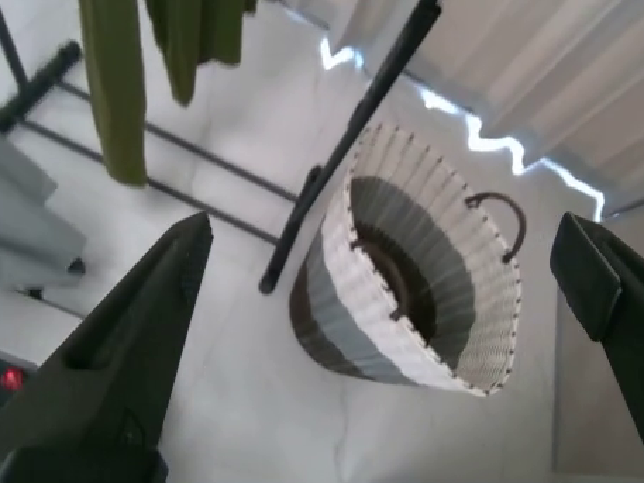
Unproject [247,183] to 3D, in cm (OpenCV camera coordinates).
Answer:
(-20.0, -15.7, 125.2)

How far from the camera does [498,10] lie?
51.76 inches

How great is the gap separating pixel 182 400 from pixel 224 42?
2.405ft

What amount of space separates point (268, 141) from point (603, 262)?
48.57 inches

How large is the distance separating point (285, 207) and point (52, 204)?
1.795 ft

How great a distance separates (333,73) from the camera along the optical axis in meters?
1.507

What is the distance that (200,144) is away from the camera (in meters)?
1.253

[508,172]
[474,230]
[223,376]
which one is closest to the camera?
[474,230]

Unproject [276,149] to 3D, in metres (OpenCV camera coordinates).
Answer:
(-0.128, -0.265, 1.326)

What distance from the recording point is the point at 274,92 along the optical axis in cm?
140.2

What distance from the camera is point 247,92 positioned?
1371mm

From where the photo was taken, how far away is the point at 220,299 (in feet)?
3.644

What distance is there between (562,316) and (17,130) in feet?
5.235

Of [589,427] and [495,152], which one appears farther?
[495,152]

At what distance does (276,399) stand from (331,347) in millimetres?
201

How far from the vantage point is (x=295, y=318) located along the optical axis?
1.099 metres

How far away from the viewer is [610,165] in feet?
5.299

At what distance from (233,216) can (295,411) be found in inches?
20.02

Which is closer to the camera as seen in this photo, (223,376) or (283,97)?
(223,376)

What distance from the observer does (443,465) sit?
44.20 inches

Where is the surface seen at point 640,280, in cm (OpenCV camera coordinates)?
(10.7, 1.3, 14.6)

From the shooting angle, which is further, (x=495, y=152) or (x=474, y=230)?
(x=495, y=152)

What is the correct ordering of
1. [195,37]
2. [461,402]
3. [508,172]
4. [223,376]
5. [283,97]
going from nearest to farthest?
[195,37] → [223,376] → [461,402] → [283,97] → [508,172]
